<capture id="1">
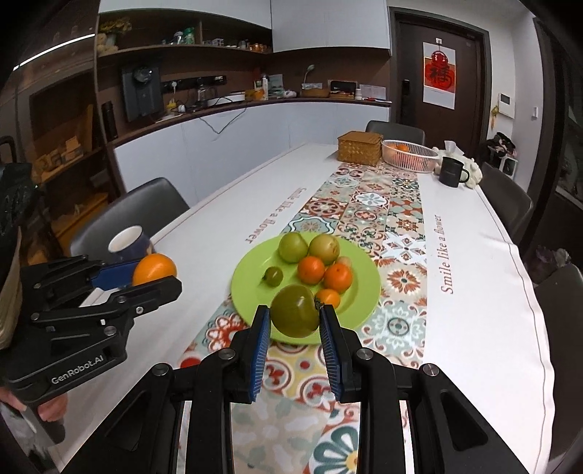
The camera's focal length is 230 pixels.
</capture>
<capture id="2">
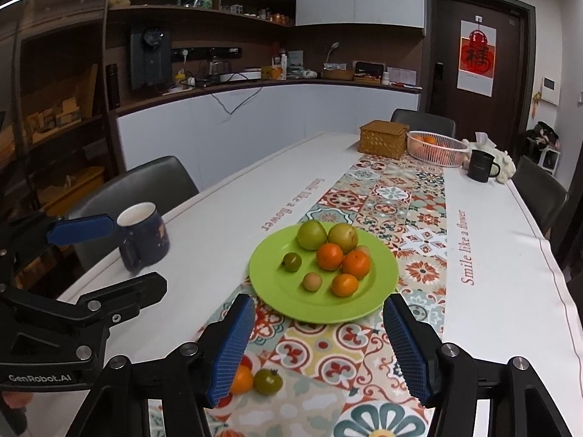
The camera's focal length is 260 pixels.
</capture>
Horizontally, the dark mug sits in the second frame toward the left.
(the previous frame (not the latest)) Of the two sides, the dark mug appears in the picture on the right.
